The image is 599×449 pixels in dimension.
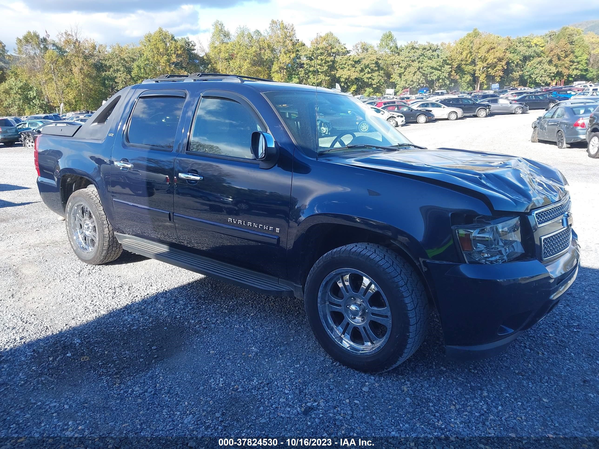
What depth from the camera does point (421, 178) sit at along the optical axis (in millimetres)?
2768

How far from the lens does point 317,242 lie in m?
3.28

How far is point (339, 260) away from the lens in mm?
2969

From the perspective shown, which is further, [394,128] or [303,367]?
[394,128]

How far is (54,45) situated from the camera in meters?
44.8

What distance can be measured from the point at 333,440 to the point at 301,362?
31.4 inches

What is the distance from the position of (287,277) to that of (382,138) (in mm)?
1534

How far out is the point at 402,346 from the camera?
2795 millimetres

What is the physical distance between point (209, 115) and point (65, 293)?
224 cm

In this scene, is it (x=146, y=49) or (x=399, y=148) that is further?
(x=146, y=49)

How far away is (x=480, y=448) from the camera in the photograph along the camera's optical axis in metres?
2.35

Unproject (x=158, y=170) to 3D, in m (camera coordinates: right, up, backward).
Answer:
(-1.22, 0.46, -3.96)

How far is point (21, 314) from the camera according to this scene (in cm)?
396

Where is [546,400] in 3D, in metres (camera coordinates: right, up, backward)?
(1.47, -1.05, -2.74)

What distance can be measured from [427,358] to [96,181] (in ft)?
11.6

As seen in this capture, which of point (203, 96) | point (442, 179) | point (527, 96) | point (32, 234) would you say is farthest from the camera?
point (527, 96)

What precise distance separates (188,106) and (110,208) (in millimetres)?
1394

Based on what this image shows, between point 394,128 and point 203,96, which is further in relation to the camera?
point 394,128

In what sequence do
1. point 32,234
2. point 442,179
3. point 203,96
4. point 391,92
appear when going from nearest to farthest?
point 442,179 < point 203,96 < point 32,234 < point 391,92

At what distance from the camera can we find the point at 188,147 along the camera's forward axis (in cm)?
382

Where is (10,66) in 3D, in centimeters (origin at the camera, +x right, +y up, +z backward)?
(-4020, 2200, -6378)

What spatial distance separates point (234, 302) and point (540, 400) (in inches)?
98.9

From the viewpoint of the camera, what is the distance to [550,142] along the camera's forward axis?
697 inches
